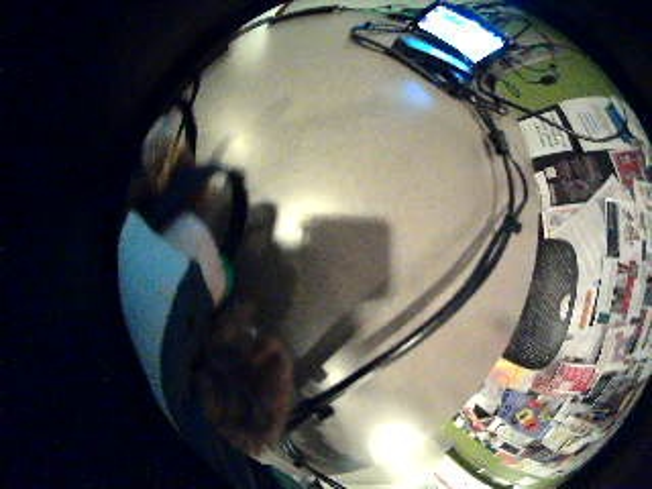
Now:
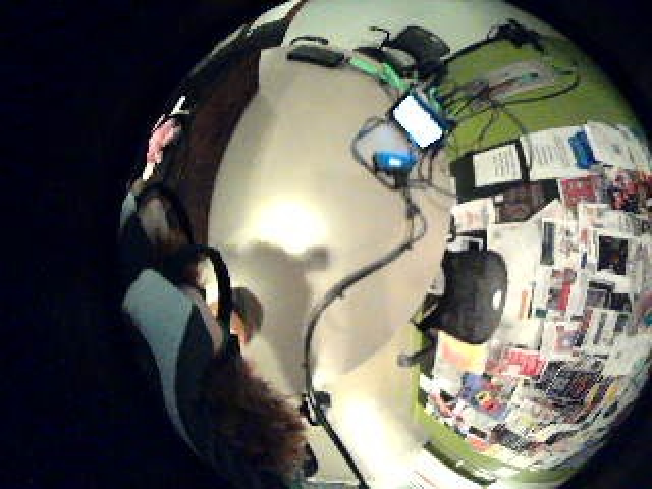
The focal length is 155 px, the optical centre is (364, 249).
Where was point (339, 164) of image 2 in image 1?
[321, 42]
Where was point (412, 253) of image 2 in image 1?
[516, 249]
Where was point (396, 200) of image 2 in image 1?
[472, 118]
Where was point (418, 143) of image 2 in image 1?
[468, 57]
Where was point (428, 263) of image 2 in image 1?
[529, 269]
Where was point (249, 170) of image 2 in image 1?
out of view
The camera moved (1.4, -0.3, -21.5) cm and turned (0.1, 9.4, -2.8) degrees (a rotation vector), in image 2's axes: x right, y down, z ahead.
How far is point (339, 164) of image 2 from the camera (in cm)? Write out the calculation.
Match in image 1: (321, 42)
Lens distortion: too large to triangulate
Depth by eye ≈ 25.4 cm
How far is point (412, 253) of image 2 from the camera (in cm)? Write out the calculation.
Match in image 1: (516, 249)
Lens distortion: too large to triangulate
Depth by eye ≈ 34.1 cm
